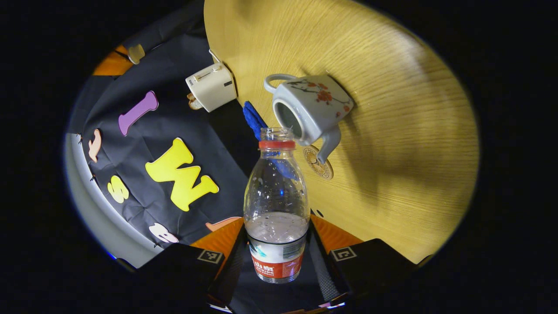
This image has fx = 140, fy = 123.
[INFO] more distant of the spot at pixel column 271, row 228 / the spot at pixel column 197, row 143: the spot at pixel column 197, row 143
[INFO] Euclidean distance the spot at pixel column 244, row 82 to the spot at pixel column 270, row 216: 16.2 inches
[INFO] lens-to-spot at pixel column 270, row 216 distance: 3.5 inches
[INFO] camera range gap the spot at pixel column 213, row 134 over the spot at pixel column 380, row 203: 15.6 inches
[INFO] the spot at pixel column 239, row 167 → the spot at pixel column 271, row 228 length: 21.5 inches
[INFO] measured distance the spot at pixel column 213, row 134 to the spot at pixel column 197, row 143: 3.6 inches
